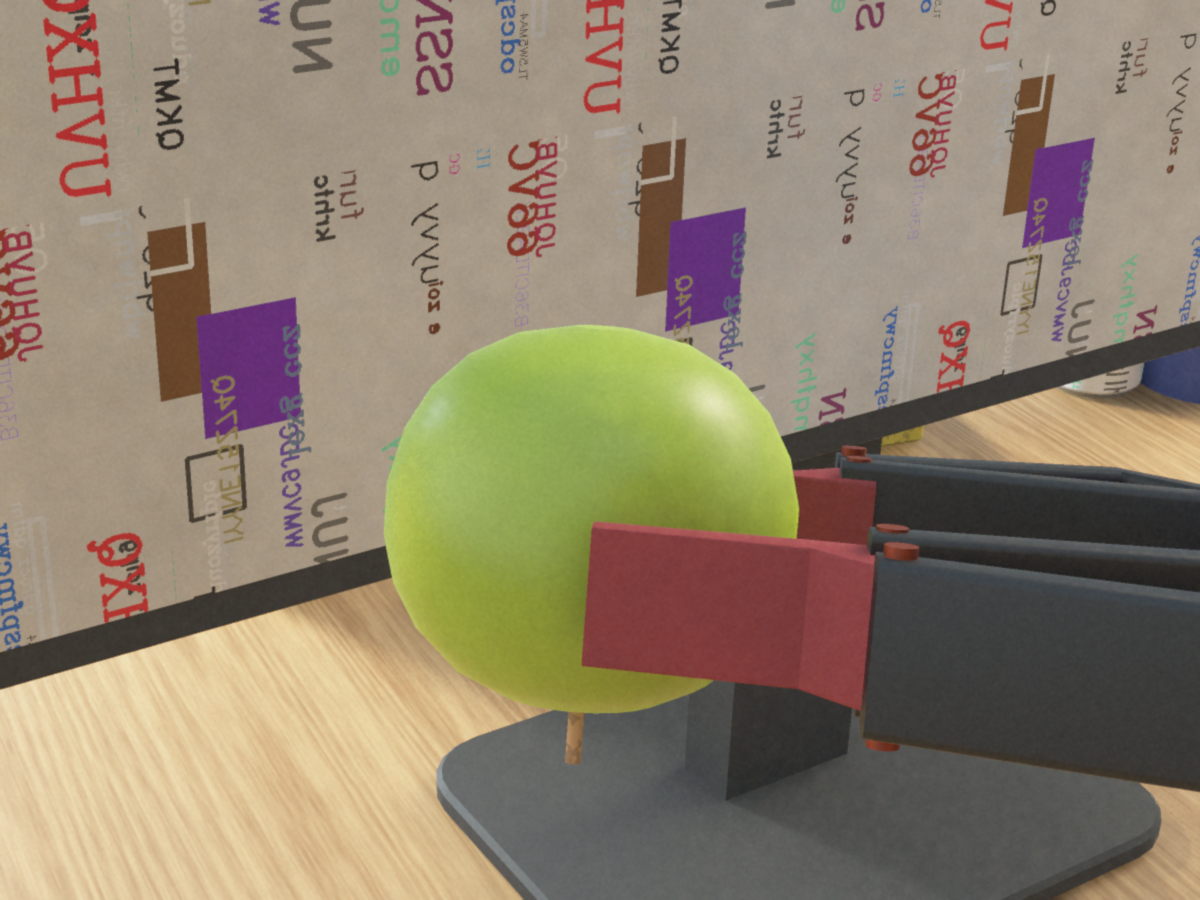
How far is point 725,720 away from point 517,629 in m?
0.391

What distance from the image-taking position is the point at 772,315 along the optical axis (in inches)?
22.65

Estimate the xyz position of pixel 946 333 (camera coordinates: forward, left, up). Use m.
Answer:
(0.621, -0.112, 0.038)

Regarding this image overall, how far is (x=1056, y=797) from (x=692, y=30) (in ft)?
1.043

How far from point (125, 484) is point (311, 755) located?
0.818ft

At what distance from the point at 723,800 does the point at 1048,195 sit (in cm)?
23.5

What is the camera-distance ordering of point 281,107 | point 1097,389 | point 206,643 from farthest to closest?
point 1097,389 → point 206,643 → point 281,107

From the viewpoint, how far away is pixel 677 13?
512mm

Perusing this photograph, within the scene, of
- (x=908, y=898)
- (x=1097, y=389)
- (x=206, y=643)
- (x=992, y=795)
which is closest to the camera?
(x=908, y=898)

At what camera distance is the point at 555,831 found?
25.71 inches

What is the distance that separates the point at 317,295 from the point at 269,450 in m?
0.043

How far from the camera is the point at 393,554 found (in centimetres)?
29.4

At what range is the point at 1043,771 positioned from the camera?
0.692 metres

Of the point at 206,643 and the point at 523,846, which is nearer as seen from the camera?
the point at 523,846

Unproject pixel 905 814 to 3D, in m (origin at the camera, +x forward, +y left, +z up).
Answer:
(0.667, -0.107, -0.127)

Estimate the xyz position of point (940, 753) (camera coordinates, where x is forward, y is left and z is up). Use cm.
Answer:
(70.0, -12.5, -11.1)

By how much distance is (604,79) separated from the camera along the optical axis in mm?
507

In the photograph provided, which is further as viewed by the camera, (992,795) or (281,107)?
(992,795)

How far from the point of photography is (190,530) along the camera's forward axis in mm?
493

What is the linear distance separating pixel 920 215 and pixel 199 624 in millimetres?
252

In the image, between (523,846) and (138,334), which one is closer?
(138,334)

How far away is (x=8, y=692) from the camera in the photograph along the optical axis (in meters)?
0.733

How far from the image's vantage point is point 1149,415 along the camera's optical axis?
0.985 metres
